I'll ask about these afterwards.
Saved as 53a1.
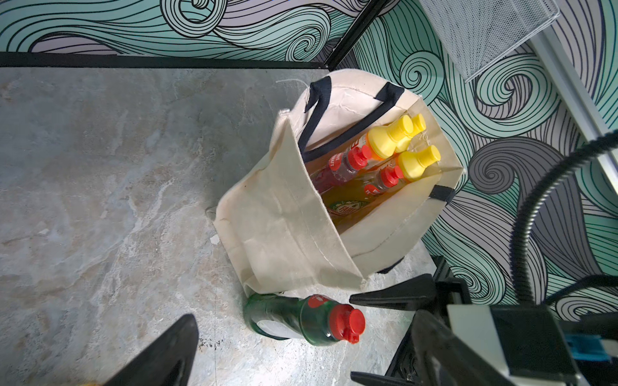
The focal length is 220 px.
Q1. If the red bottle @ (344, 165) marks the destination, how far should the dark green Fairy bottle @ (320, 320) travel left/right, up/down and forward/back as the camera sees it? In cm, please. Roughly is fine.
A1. Right 4 centimetres, up 16 centimetres, forward 10 centimetres.

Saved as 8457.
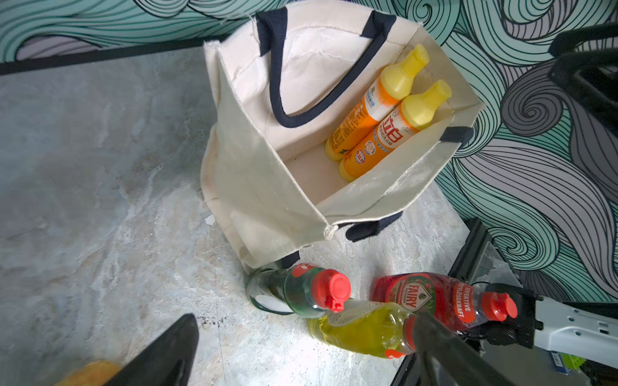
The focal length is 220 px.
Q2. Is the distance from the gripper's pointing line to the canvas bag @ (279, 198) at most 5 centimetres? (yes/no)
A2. Yes.

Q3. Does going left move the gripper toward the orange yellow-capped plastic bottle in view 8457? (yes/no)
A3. No.

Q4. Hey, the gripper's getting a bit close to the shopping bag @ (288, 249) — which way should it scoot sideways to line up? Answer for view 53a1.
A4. Left.

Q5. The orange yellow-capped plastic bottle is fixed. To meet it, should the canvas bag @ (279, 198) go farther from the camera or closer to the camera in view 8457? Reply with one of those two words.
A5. Farther.

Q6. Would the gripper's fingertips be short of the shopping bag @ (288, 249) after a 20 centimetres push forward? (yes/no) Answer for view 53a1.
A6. No.

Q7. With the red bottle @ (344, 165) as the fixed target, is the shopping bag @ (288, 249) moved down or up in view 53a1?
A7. Up.

